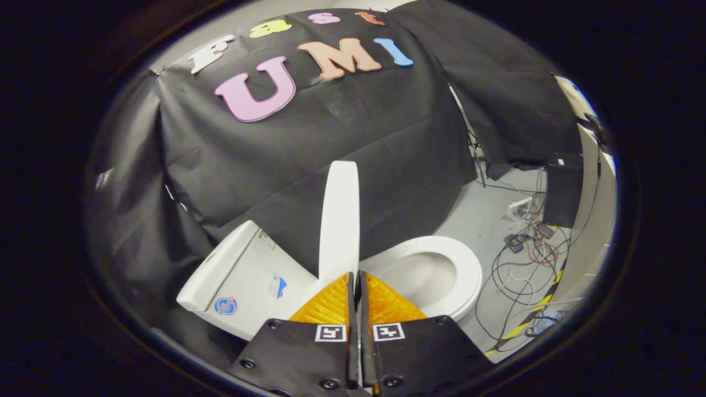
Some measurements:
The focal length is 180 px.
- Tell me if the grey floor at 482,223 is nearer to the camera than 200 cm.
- Yes
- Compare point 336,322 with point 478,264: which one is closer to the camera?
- Point 336,322
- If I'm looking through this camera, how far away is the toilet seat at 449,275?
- 38.5 cm
